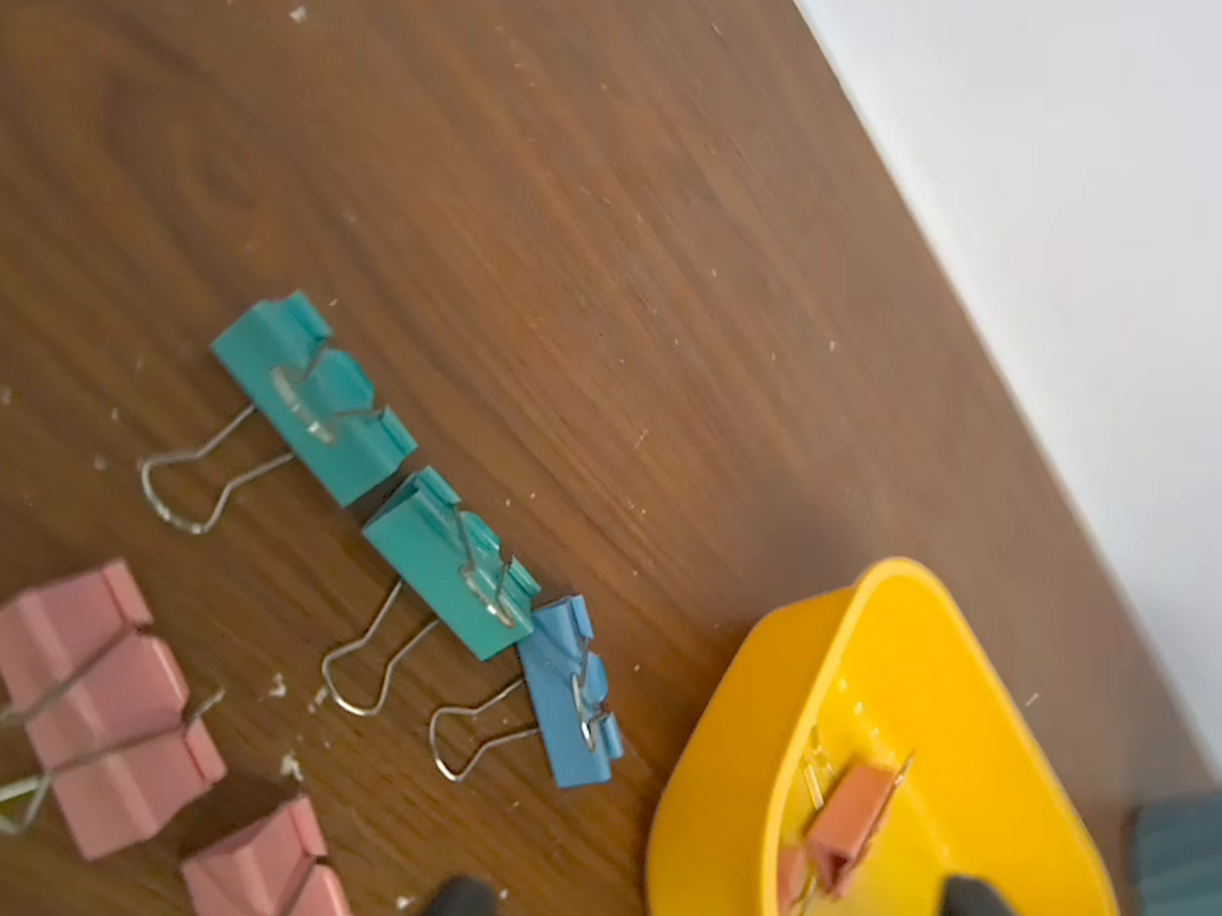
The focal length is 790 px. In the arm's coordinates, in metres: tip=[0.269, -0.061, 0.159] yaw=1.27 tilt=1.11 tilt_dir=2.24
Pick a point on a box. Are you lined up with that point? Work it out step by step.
Box: pixel (739, 777)
Spot straight below the gripper: (258, 837)
Gap right in the picture ≈ 0.122 m
Gap up in the picture ≈ 0.011 m
Picture right, in the arm's axes = (cos(yaw), sin(yaw)) = (cos(1.27), sin(1.27)) = (0.296, 0.955)
Picture up, in the arm's axes = (-sin(yaw), cos(yaw)) = (-0.955, 0.296)
Move = gap right * picture right + gap up * picture up = 0.122 * (0.296, 0.955) + 0.011 * (-0.955, 0.296) = (0.026, 0.120) m
New position = tip + move = (0.269, -0.061) + (0.026, 0.120) = (0.295, 0.059) m
Distance to move = sqrt(0.026^2 + 0.120^2) = 0.123 m
Lined up (within 0.02 m)? 0.123 >= 0.02, so no
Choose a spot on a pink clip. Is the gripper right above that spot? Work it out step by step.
Pink clip: pixel (279, 910)
Spot straight below the gripper: (258, 837)
Gap right in the picture ≈ 0.006 m
Gap up in the picture ≈ -0.014 m
Picture right, in the arm's axes = (cos(yaw), sin(yaw)) = (cos(1.27), sin(1.27)) = (0.296, 0.955)
Picture up, in the arm's axes = (-sin(yaw), cos(yaw)) = (-0.955, 0.296)
Move = gap right * picture right + gap up * picture up = 0.006 * (0.296, 0.955) + (-0.014) * (-0.955, 0.296) = (0.015, 0.002) m
New position = tip + move = (0.269, -0.061) + (0.015, 0.002) = (0.284, -0.059) m
Distance to move = sqrt(0.015^2 + 0.002^2) = 0.015 m
Lined up (within 0.02 m)? 0.015 < 0.02, so yes
